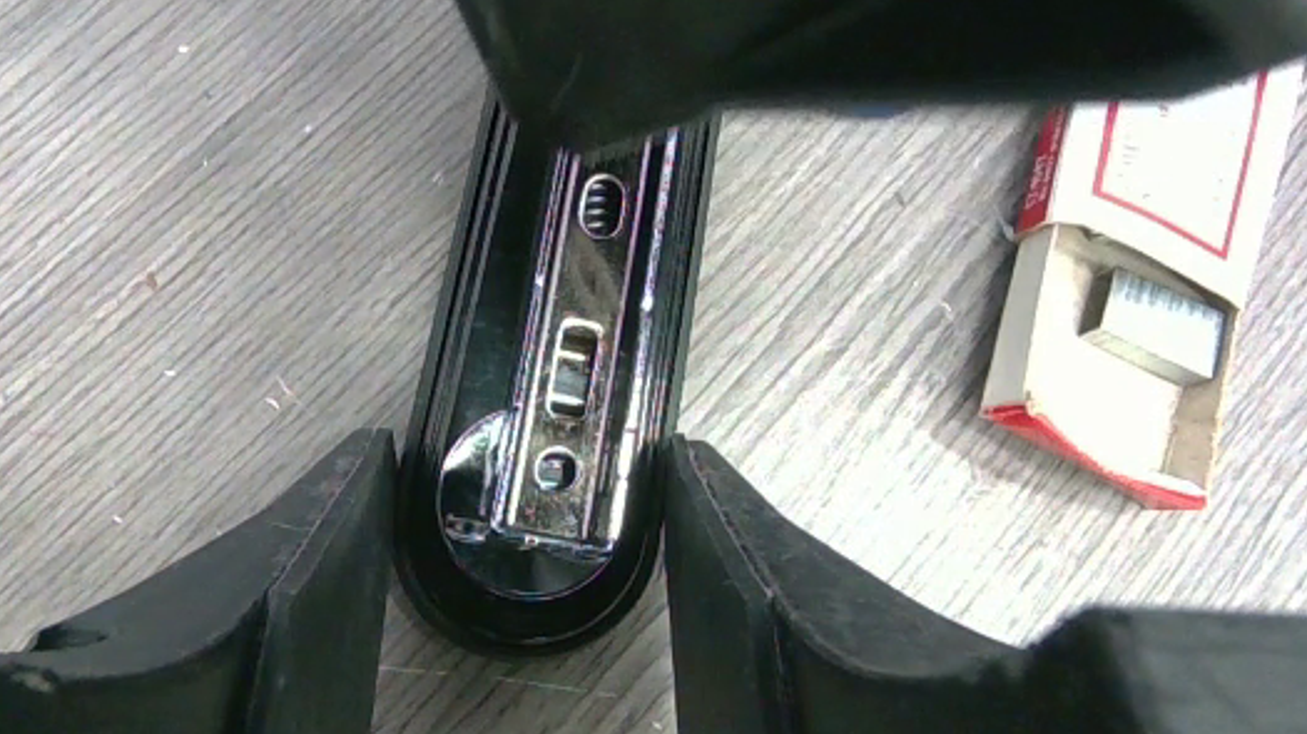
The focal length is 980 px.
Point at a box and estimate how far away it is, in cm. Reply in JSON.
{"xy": [1158, 190], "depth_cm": 15.8}
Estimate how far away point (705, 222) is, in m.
0.161
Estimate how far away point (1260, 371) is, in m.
0.169
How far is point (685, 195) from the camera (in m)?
0.143
